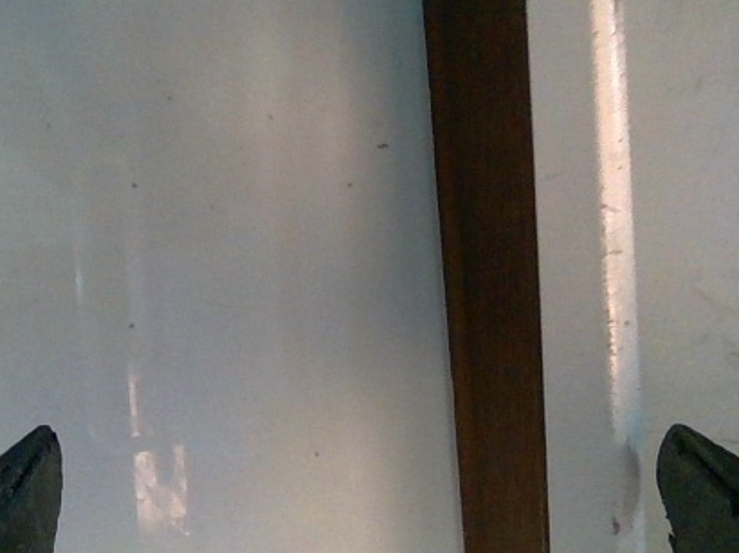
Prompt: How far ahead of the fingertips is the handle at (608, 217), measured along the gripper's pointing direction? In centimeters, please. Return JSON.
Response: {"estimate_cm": 2.4}

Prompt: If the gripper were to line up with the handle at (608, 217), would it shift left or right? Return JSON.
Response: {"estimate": "right"}

